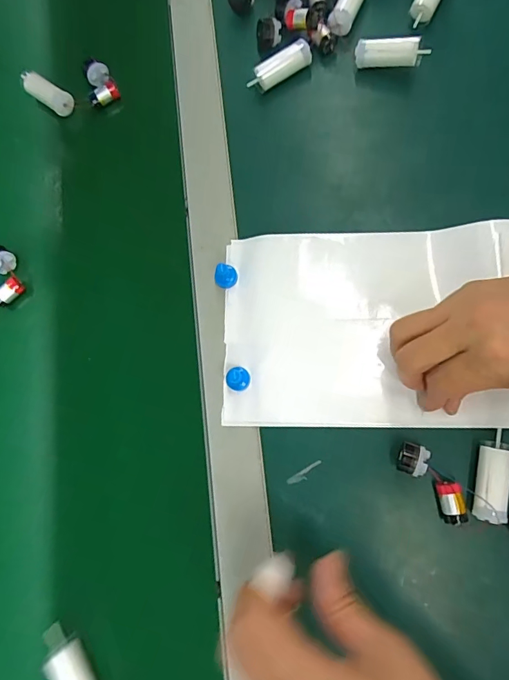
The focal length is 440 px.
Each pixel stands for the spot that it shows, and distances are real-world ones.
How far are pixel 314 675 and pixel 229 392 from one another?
19.6 centimetres

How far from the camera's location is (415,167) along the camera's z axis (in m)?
0.377

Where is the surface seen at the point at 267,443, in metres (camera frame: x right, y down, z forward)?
(0.010, 0.080, 0.340)

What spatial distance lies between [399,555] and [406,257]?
22.2 centimetres

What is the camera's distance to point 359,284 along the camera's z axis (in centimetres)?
35.6

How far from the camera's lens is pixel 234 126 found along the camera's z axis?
39.7 cm

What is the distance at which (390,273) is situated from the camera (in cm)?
35.1

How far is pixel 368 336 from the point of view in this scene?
0.351m

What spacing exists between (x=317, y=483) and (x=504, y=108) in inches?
13.61

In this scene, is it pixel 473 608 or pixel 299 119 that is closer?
pixel 473 608

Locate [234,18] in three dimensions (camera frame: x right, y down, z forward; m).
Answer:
(-0.019, -0.309, 0.424)

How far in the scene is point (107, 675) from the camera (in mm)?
344

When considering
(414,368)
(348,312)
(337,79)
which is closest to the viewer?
(414,368)

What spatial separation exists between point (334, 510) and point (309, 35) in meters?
0.401

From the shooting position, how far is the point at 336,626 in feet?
0.739

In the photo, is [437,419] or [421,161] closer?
[437,419]

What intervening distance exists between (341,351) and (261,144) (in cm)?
19.9

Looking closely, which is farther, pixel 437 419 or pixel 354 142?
pixel 354 142

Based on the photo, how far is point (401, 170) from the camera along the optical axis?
1.238ft

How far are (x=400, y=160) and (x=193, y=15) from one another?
246mm

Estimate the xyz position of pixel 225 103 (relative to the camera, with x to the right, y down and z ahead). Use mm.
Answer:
(-27, -217, 406)

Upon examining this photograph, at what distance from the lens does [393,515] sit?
1.050ft

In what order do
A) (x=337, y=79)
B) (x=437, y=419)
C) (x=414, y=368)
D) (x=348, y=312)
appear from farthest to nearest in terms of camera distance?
(x=337, y=79) > (x=348, y=312) > (x=437, y=419) > (x=414, y=368)
